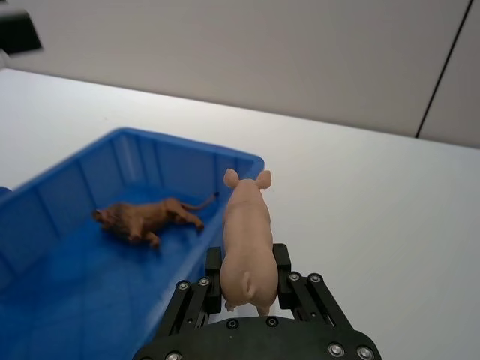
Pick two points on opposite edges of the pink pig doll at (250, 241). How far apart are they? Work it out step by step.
True size ≈ 2.7 cm
Edges: (223, 241), (273, 242)
Size in pixels = √((273 - 223)² + (242 - 241)²) = 50 px
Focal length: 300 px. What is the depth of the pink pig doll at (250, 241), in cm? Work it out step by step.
Depth = focal length × true size / size in pixels = 300 × 2.7 / 50 = 16.2 cm
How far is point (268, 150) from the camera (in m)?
0.44
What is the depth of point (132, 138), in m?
0.32
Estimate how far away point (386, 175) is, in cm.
39.4
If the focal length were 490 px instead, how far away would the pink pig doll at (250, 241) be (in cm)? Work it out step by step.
Depth = focal length × true size / size in pixels = 490 × 2.7 / 50 = 26.5 cm
